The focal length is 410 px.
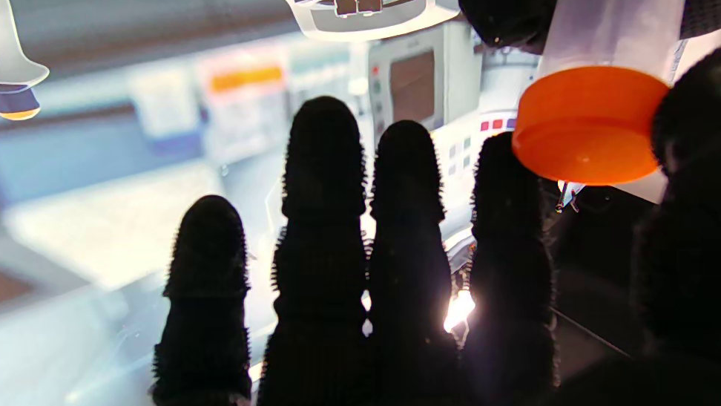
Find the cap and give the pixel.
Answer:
(587, 128)

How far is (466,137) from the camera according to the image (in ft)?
3.980

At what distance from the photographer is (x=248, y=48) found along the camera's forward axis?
63.1 centimetres

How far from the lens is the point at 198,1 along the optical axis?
1.859ft

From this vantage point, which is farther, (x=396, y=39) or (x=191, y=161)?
(x=396, y=39)

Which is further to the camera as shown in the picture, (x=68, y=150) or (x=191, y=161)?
(x=191, y=161)

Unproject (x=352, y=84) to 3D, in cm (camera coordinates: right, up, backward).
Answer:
(-1.3, 23.2, -80.4)

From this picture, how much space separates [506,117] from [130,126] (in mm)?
1143

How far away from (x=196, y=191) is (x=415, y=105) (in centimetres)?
55.5

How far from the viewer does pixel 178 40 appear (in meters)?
0.566

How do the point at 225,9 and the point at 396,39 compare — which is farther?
the point at 396,39

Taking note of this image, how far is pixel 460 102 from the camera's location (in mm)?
1128

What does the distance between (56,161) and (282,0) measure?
383mm

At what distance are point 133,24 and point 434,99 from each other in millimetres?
691

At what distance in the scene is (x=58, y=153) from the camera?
1.722 feet

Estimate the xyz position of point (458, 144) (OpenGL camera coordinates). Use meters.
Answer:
(0.294, 0.175, -1.197)

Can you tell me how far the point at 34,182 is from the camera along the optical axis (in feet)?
1.704

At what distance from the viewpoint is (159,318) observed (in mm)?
680
